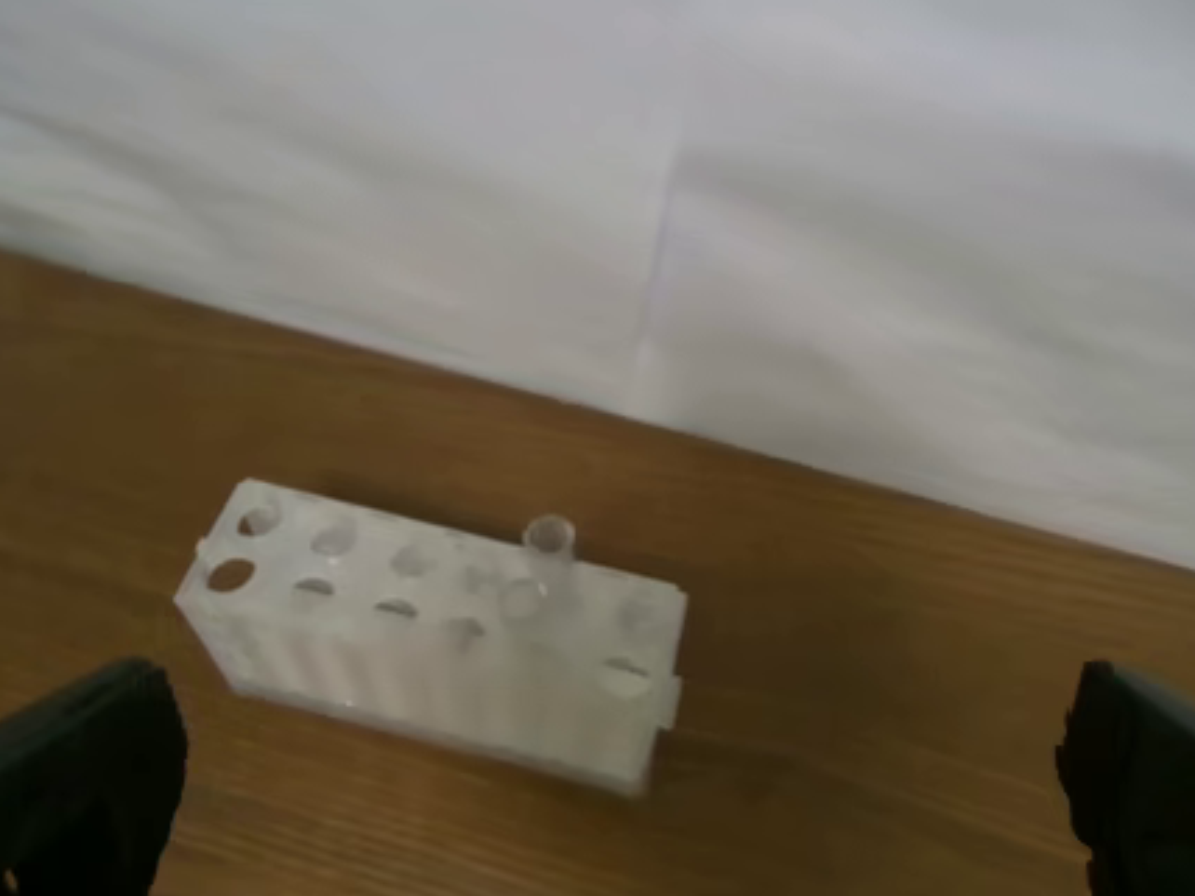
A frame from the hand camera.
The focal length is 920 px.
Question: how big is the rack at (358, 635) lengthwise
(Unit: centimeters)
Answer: 18.2 centimetres

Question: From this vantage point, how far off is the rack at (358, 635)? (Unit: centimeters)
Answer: 32.7 centimetres

